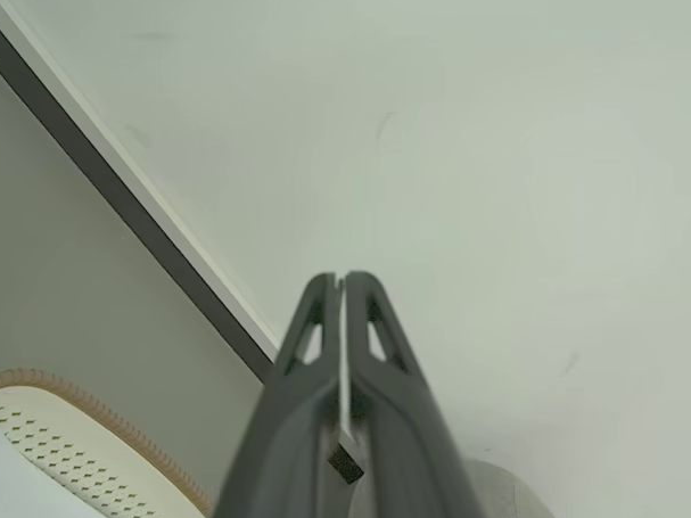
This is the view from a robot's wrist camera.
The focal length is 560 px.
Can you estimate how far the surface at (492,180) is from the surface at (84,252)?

approx 49.2 cm

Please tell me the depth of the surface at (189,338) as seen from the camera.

76.9 cm or so.

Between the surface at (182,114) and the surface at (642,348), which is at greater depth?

Farther: the surface at (642,348)

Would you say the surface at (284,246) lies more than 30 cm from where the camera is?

Yes

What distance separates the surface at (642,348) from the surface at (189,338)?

Best guess: 61.3 cm.

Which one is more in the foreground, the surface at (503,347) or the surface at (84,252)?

The surface at (84,252).

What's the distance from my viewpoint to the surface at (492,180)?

It's 64.4 cm away.

